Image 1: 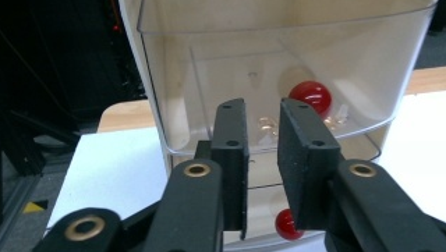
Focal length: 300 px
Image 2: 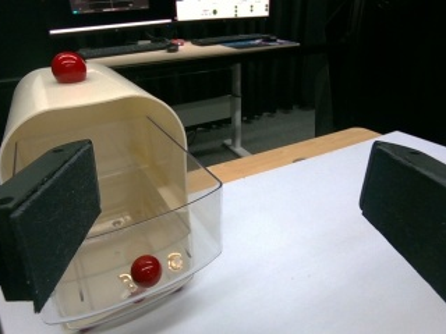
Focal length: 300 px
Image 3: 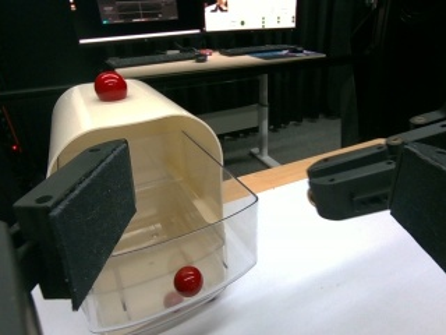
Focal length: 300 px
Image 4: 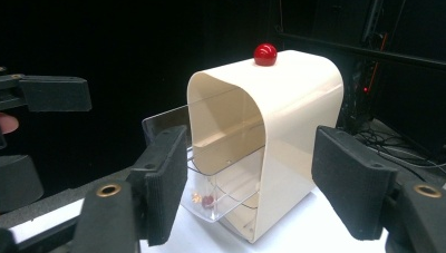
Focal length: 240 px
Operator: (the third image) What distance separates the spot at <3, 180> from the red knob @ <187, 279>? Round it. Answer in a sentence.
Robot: Between the spot at <3, 180> and the red knob @ <187, 279>, the distance is 150 cm.
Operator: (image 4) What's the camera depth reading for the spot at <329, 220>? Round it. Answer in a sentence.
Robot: The depth at the spot at <329, 220> is 35 cm.
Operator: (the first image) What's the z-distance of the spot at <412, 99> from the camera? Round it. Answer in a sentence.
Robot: The range from the camera to the spot at <412, 99> is 36 cm.
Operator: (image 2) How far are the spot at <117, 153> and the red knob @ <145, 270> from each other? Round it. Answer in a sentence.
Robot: The direct distance between the spot at <117, 153> and the red knob @ <145, 270> works out to 22 cm.
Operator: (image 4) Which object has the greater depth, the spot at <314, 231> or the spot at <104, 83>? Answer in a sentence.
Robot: Of the spot at <314, 231> and the spot at <104, 83>, the more remote from the camera is the spot at <104, 83>.
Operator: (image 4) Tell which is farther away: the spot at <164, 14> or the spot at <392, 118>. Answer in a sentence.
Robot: Between the spot at <164, 14> and the spot at <392, 118>, the greater distance from the camera belongs to the spot at <392, 118>.
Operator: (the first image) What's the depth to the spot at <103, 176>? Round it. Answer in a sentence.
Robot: In camera coordinates, the spot at <103, 176> has a depth of 29 cm.
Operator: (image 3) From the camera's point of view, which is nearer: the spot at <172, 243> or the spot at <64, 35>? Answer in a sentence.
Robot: Comparing how far the spot at <172, 243> and the spot at <64, 35> are from the camera, the nearer is the spot at <172, 243>.
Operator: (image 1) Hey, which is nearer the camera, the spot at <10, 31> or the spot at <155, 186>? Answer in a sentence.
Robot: Between the spot at <10, 31> and the spot at <155, 186>, the one more in the foreground is the spot at <155, 186>.
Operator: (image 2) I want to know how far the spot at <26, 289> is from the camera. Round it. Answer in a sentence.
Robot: Measured from the camera, the spot at <26, 289> is 7 cm away.
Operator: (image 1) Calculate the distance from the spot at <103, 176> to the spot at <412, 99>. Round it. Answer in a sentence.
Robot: distance from the spot at <103, 176> to the spot at <412, 99> is roughly 36 cm
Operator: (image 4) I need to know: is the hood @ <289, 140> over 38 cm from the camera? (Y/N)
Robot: N
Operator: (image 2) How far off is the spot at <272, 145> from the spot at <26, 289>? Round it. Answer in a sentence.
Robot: The distance separating the spot at <26, 289> and the spot at <272, 145> is roughly 204 cm.
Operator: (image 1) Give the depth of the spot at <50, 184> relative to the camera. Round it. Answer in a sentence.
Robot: The distance from the camera to the spot at <50, 184> comes out to 125 cm.
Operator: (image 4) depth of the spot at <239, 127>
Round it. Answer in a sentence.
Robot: Relative to the camera, the spot at <239, 127> sits at a depth of 37 cm.
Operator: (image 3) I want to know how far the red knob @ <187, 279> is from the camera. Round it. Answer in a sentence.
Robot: From the look of it, the red knob @ <187, 279> is 17 cm from the camera.
